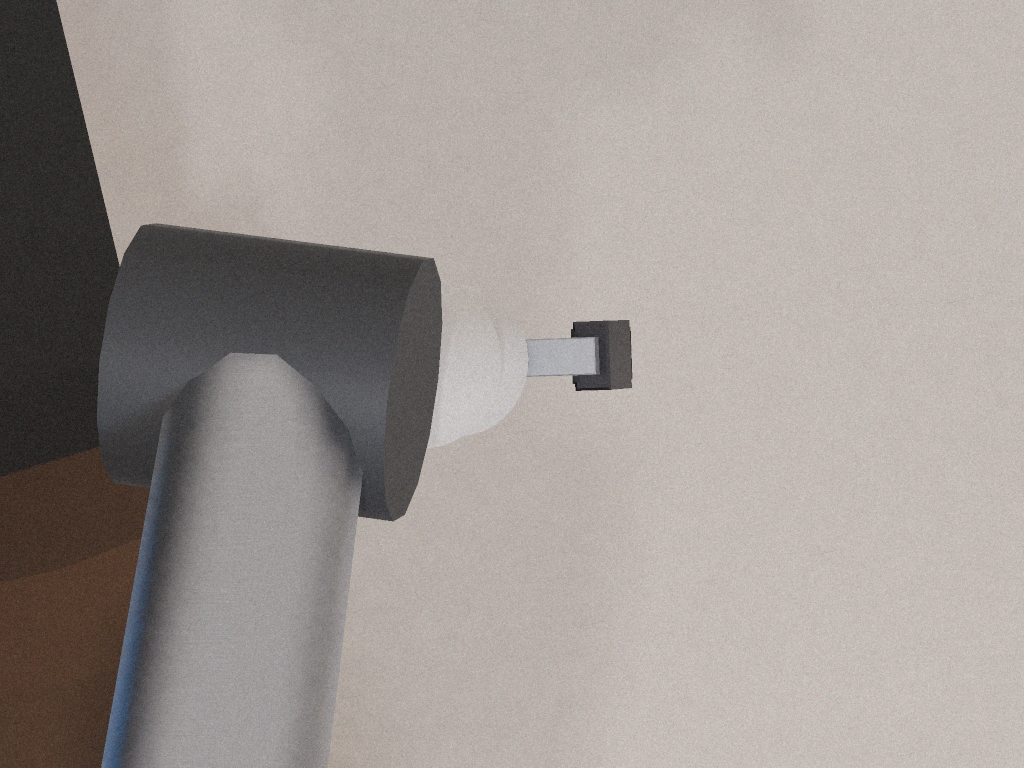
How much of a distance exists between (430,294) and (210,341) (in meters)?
0.085

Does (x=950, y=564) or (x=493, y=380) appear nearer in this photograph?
(x=493, y=380)

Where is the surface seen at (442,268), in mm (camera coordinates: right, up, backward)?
(-50, 84, -2809)

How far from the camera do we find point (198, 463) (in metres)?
1.255

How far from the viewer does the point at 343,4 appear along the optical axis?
295.5cm

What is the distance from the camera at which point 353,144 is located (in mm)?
2878

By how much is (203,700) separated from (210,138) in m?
1.741

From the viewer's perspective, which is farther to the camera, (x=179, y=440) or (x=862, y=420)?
(x=862, y=420)

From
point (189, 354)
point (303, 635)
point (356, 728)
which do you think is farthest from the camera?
point (356, 728)

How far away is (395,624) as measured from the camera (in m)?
2.642

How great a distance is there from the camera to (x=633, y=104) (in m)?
2.884

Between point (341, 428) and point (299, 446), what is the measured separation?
2.5cm

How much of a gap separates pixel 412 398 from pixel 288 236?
4.982 feet

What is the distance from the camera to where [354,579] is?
8.741 feet

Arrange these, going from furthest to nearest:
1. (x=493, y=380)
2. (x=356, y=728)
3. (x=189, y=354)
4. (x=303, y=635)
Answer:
(x=356, y=728) > (x=493, y=380) > (x=189, y=354) > (x=303, y=635)

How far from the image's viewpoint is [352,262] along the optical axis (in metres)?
1.308

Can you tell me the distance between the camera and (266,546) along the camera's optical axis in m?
1.225

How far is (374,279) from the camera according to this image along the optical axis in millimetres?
1298

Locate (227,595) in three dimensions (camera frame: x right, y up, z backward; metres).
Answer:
(-0.088, -0.066, -1.206)

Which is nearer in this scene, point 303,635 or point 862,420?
point 303,635

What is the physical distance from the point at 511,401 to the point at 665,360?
1.264 meters

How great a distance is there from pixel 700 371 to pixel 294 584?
1542mm

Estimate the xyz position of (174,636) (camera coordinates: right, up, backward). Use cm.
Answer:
(-10.4, -7.8, -119.8)
